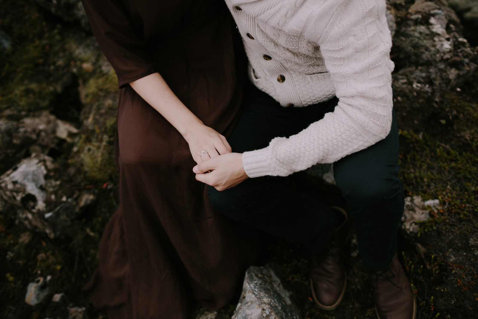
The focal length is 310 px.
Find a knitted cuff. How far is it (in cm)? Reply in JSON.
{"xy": [255, 163], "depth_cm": 71.6}
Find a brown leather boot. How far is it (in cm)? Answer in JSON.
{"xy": [330, 269], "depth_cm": 94.1}
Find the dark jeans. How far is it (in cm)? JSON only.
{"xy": [304, 210], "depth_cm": 86.4}
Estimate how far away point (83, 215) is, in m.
1.231
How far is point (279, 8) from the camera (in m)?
0.606
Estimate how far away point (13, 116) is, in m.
1.334
